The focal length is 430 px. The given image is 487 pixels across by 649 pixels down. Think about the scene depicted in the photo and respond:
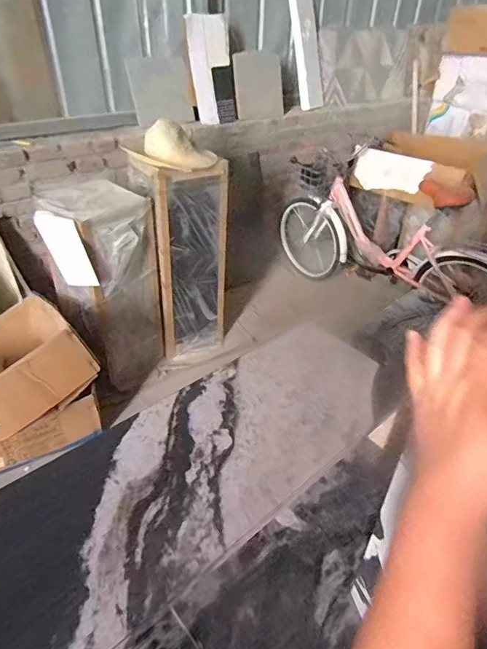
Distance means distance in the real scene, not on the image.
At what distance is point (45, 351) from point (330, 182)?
5.127 feet

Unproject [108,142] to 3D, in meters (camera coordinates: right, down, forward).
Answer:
(-0.593, -0.802, 1.911)

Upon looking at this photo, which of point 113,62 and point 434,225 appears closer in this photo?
point 113,62

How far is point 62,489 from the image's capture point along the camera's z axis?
70.0 cm

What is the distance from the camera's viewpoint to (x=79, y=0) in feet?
5.757

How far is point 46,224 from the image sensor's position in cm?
150.9

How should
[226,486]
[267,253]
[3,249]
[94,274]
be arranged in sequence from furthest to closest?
[267,253] → [3,249] → [94,274] → [226,486]

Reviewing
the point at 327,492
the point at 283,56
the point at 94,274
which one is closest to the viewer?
the point at 327,492

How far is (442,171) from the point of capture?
73.67 inches

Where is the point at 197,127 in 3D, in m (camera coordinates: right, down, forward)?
(-0.229, -0.986, 2.164)

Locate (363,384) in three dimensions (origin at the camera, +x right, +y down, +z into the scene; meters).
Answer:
(0.205, 0.103, 0.738)

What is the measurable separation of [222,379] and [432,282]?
172.7cm

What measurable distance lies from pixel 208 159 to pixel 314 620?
5.007ft

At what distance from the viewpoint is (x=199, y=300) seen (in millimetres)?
1956

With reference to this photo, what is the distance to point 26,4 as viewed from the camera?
1.686 m

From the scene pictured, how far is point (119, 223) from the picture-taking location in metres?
1.536

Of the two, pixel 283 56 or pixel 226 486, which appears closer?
pixel 226 486

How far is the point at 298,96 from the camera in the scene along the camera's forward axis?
2398mm

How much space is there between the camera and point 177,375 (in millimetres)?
2002

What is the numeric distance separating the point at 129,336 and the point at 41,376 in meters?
0.474

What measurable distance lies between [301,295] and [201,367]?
83.4cm

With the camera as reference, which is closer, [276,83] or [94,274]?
[94,274]

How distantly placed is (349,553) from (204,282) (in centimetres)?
138.9
